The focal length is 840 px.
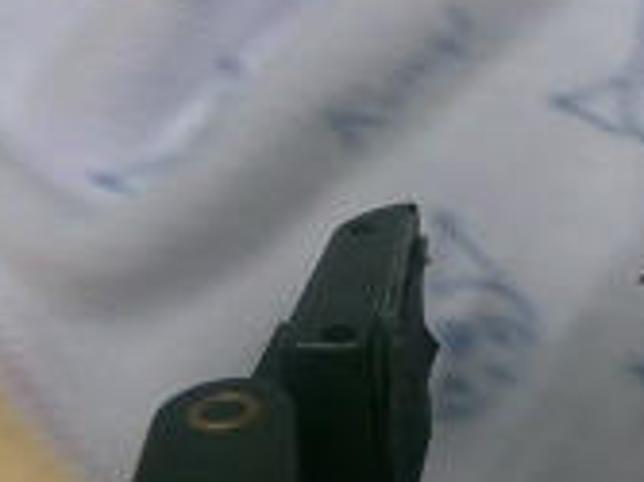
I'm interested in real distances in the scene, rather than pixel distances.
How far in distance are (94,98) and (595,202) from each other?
0.082 m

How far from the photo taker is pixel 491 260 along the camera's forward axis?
0.121 meters

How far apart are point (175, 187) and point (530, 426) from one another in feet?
0.216

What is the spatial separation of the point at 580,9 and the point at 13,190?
0.095 meters

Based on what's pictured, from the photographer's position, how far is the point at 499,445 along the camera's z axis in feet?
0.371

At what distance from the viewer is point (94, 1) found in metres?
0.154

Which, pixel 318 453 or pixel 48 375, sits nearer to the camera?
pixel 318 453

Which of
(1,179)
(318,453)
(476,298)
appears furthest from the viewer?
(1,179)

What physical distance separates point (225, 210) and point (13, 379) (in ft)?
0.127

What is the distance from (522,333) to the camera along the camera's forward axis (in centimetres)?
11.7

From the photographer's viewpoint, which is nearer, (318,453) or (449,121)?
(318,453)

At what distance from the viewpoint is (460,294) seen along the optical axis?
0.118 metres

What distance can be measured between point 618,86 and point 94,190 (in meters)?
0.084

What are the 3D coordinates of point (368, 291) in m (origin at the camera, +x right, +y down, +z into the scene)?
(0.005, 0.005, 0.086)

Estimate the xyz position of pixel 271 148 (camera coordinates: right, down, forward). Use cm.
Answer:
(-0.7, -1.4, 13.7)

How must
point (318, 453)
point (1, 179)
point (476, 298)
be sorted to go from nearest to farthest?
1. point (318, 453)
2. point (476, 298)
3. point (1, 179)

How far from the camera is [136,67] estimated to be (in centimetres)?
14.7

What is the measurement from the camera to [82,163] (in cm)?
14.3

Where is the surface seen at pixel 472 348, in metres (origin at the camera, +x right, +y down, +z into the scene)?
(0.022, 0.015, 0.118)

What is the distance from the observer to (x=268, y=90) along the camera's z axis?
14.1cm

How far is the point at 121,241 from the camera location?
13.6 centimetres

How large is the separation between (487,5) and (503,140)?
0.026 metres
